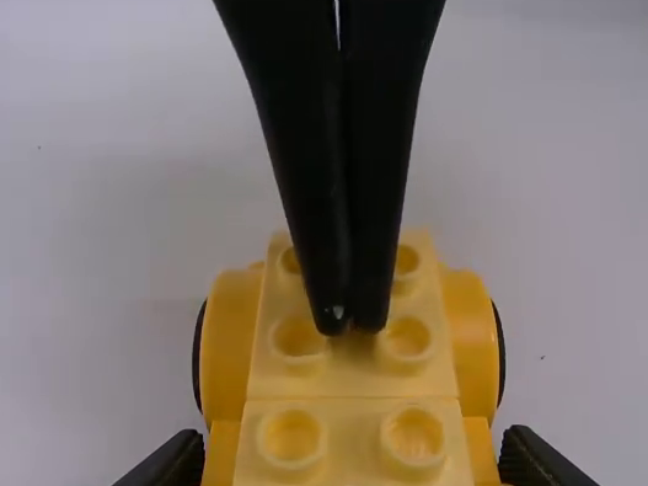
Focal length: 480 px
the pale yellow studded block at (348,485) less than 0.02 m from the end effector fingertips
No
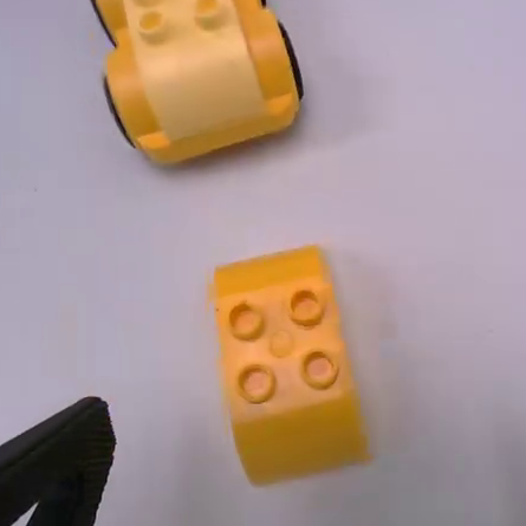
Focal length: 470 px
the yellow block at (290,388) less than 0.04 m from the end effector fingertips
Yes
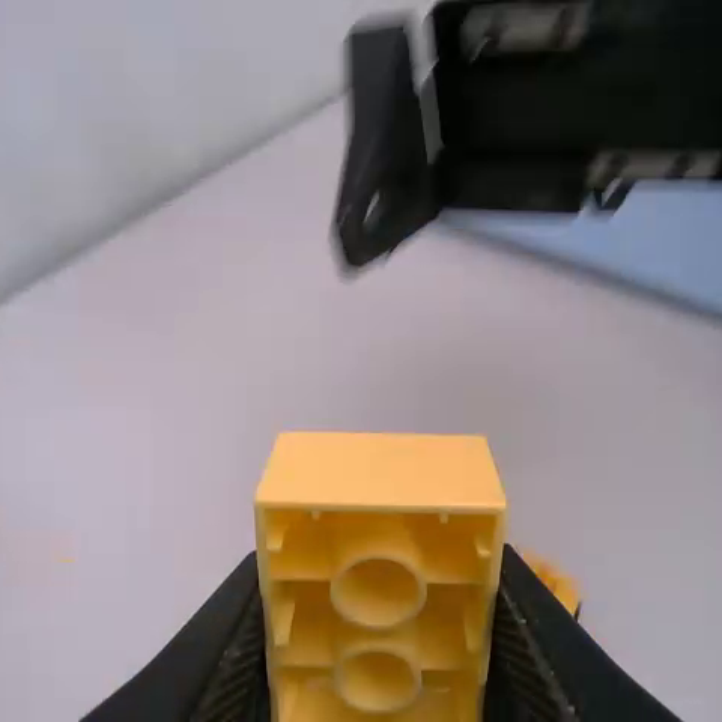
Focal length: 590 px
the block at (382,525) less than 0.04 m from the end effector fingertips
Yes
